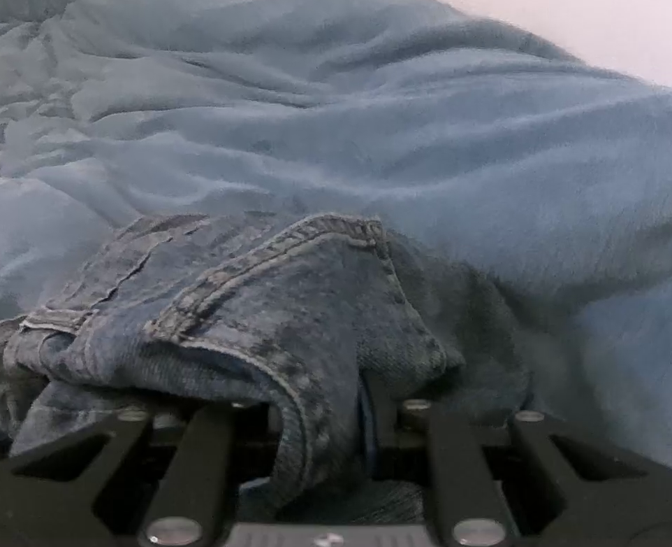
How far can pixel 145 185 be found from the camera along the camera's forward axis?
34.7 centimetres

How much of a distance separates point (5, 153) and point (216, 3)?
11.32 inches

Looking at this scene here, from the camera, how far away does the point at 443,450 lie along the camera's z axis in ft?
0.263

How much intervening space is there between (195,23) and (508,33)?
13.19 inches

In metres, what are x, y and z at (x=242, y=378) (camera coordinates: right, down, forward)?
(-0.018, 0.020, 0.098)

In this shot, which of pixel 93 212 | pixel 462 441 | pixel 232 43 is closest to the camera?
pixel 462 441

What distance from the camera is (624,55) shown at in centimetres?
42.5

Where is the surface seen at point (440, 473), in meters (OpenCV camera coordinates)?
(0.016, 0.030, 0.072)

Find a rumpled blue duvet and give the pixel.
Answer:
[279,75]

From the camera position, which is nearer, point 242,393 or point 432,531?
point 432,531

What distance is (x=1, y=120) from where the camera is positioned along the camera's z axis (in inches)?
21.90

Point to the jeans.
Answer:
[279, 313]

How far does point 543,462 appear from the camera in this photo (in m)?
0.073

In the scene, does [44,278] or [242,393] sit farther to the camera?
[44,278]

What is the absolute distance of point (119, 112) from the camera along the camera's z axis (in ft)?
1.591

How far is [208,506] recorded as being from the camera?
6.3 cm

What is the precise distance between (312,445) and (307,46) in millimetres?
399

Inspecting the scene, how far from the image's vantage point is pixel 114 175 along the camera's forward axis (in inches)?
14.70

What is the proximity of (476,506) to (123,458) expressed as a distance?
53 millimetres
